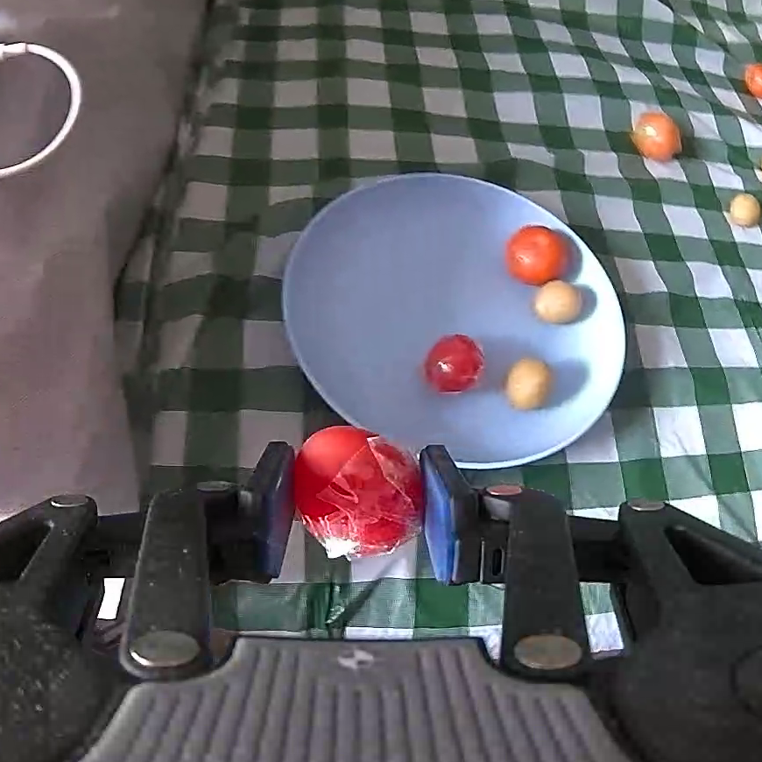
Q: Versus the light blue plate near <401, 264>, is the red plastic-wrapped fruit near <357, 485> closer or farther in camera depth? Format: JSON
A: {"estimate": "closer"}
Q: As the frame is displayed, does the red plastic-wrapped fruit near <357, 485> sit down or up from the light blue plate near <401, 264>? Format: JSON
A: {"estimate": "down"}
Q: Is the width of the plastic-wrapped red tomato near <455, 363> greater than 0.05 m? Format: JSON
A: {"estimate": false}
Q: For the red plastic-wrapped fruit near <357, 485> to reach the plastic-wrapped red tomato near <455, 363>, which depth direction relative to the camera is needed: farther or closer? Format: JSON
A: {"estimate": "farther"}
